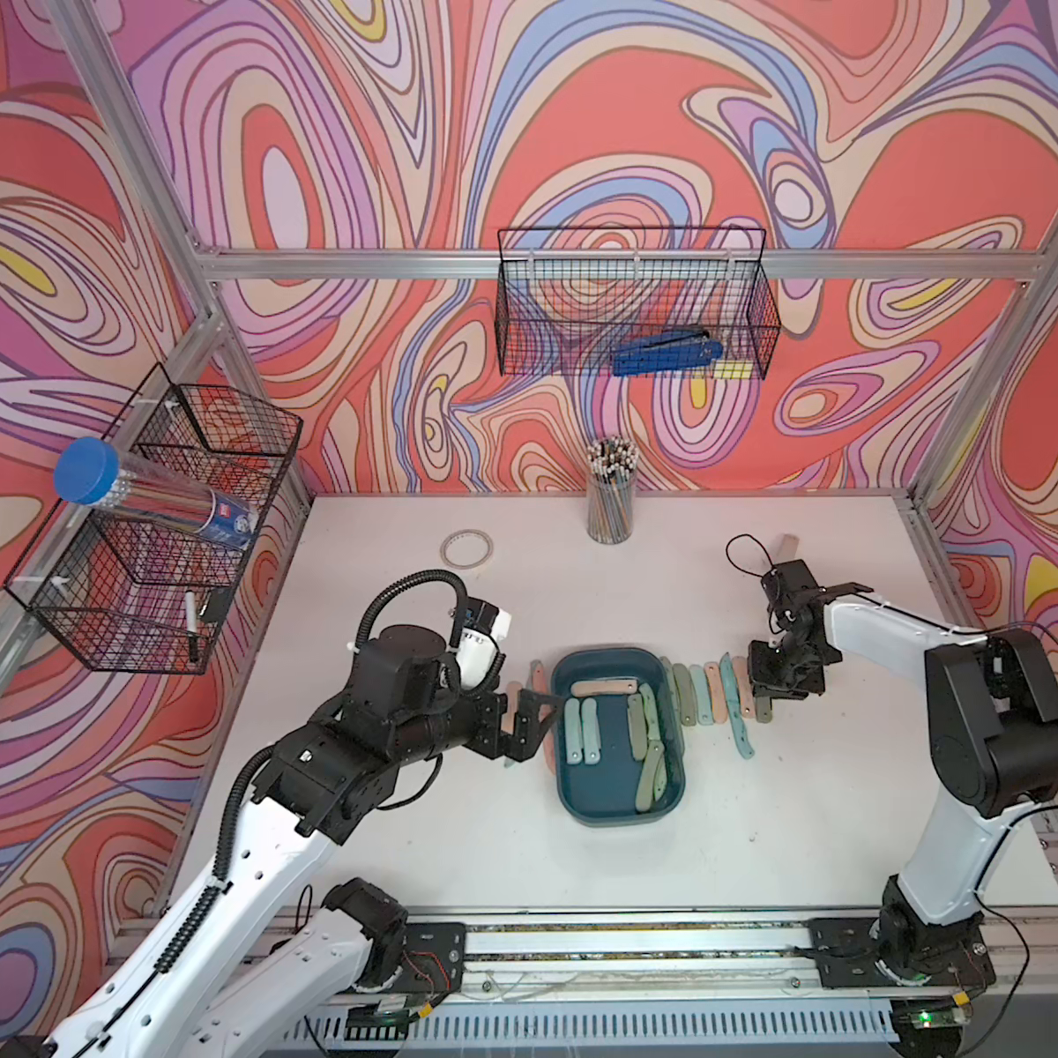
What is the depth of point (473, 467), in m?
1.224
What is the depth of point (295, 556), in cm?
114.0
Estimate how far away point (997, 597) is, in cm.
105.3
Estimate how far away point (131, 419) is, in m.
0.785
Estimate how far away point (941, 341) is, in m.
1.035
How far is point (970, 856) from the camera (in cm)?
56.8
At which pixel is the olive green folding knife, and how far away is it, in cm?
(689, 696), 96.3 cm
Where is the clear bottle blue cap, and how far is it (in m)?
(89, 471), 0.633 m
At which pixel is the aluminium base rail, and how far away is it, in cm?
(391, 956), 66.7 cm
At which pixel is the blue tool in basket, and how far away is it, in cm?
(699, 346), 87.7 cm
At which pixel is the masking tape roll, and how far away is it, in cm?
(466, 549), 115.1 cm
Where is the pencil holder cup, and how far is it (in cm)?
(611, 463), 101.8 cm
